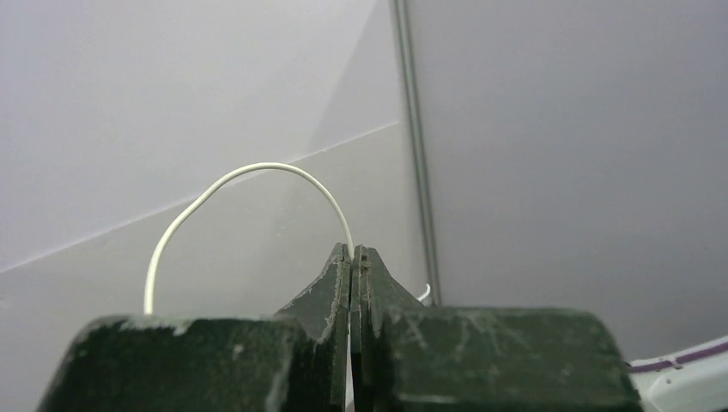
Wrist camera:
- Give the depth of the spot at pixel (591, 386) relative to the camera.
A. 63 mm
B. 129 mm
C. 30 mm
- C
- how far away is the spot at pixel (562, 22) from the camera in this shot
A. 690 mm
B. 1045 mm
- A
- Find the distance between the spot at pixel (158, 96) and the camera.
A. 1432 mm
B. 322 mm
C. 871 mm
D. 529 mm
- D
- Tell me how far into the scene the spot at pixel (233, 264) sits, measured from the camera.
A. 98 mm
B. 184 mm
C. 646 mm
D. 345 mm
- C
